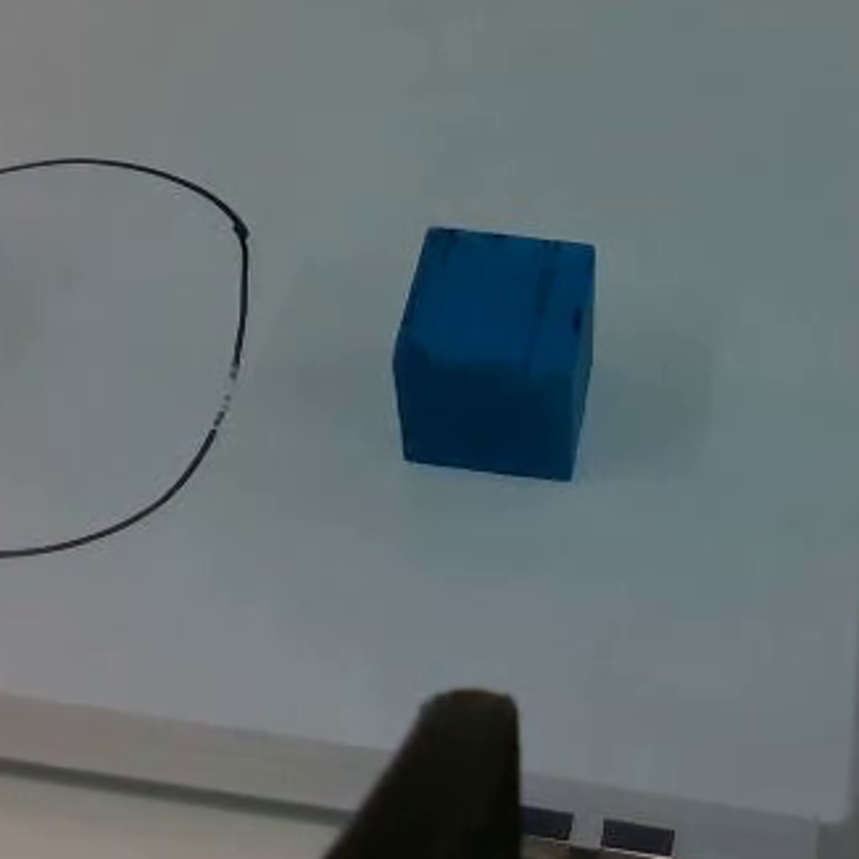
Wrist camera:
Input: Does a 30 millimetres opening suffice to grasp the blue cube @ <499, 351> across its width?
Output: no
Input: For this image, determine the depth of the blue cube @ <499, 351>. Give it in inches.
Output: Looks like 17.1 inches.
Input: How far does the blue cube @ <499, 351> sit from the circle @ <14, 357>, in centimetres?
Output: About 16.7 centimetres.
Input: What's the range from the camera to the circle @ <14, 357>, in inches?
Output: 19.7 inches or so.
